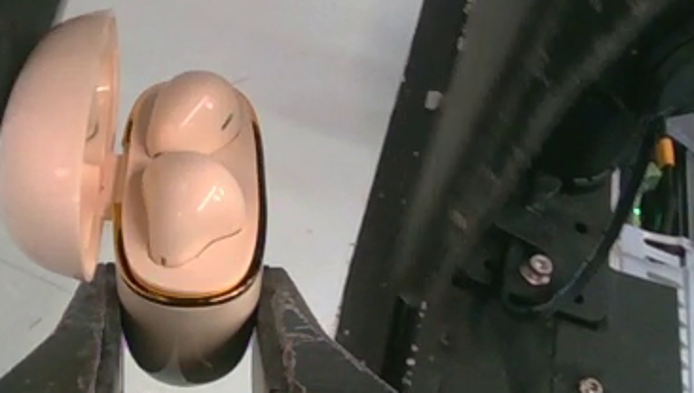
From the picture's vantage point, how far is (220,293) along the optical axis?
113 millimetres

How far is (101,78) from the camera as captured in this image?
0.113 metres

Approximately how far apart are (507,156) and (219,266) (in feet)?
0.141

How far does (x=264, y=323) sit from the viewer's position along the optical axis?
0.385 feet

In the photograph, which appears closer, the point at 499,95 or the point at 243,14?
the point at 499,95

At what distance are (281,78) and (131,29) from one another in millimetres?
83

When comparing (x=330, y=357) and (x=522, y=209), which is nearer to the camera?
(x=330, y=357)

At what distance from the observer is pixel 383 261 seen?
0.382 metres

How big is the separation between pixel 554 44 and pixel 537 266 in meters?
0.279

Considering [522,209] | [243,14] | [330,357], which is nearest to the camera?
[330,357]

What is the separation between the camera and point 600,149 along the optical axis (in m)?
0.392

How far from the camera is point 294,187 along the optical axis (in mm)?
389

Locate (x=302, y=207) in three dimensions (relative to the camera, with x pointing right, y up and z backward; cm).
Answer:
(-2.2, -0.5, -38.3)

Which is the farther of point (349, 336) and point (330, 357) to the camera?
point (349, 336)

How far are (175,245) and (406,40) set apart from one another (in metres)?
0.380

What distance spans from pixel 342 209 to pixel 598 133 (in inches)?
4.66

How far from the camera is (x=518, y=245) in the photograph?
0.385 meters

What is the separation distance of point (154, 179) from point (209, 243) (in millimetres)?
12

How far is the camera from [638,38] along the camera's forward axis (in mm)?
328

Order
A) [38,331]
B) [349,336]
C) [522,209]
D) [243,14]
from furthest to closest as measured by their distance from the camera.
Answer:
[243,14] > [522,209] > [349,336] > [38,331]

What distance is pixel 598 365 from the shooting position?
0.371 meters

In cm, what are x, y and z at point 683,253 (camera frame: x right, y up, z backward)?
(16.0, -2.7, -42.6)

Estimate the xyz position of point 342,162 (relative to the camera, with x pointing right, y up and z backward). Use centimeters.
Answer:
(-0.4, 1.7, -40.6)
